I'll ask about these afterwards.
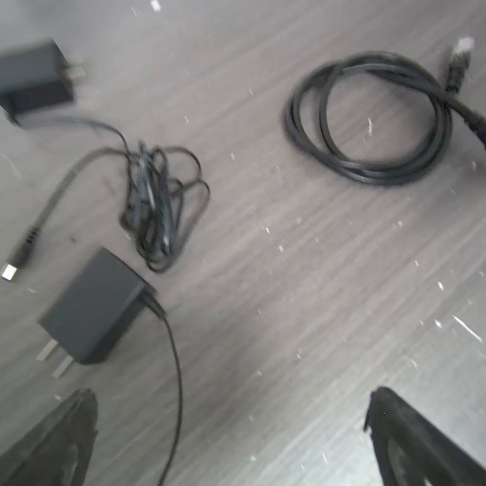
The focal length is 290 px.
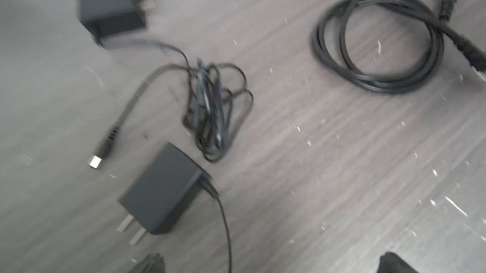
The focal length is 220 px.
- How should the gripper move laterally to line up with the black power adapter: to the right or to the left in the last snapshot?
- Left.
